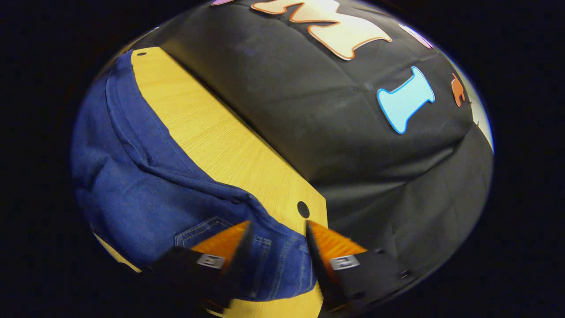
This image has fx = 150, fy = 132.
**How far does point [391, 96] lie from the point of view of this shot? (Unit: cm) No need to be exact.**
26

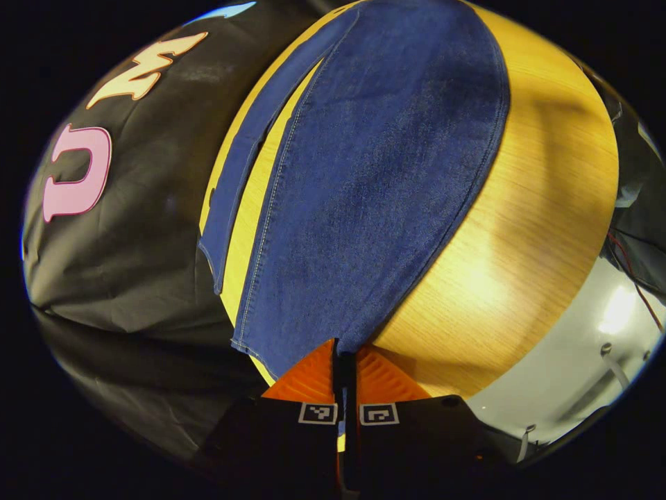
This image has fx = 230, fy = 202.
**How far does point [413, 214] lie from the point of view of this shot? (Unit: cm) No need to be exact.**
10

